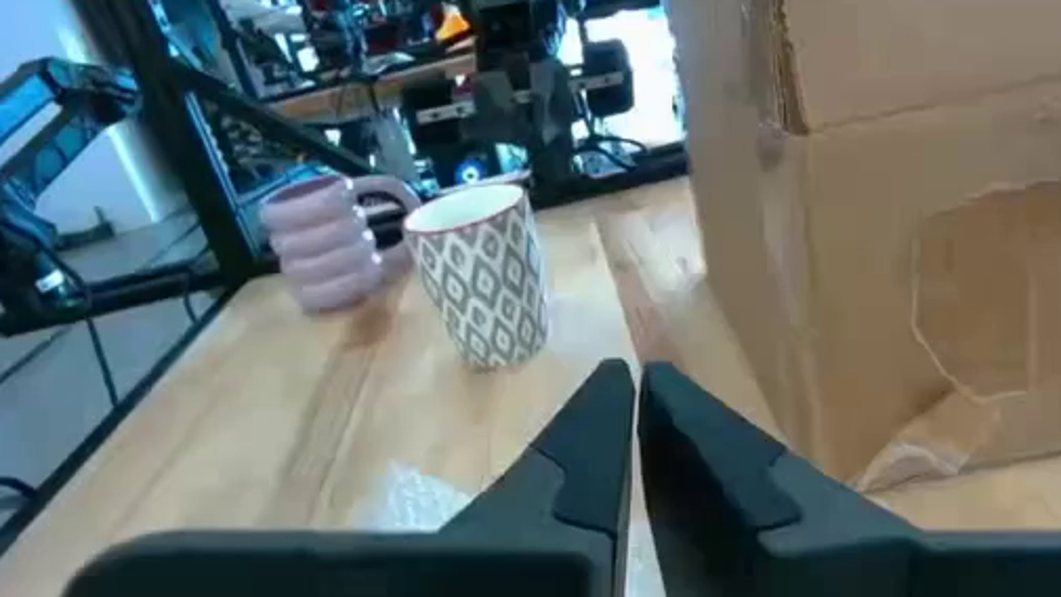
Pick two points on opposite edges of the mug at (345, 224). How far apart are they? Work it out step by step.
Real size ≈ 10.0 cm
Opposite edges: (327, 177), (371, 290)
Size in the image = √((371 − 327)² + (290 − 177)²) = 121 px
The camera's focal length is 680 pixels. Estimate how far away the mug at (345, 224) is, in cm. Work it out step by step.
Distance = focal length × real size ÷ size in the image = 680 × 10.0 ÷ 121 = 56.2 cm
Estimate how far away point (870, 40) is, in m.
0.210
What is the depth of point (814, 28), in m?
0.211
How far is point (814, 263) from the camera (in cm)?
23.7
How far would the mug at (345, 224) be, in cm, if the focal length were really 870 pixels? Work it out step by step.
Distance = focal length × real size ÷ size in the image = 870 × 10.0 ÷ 121 = 71.9 cm
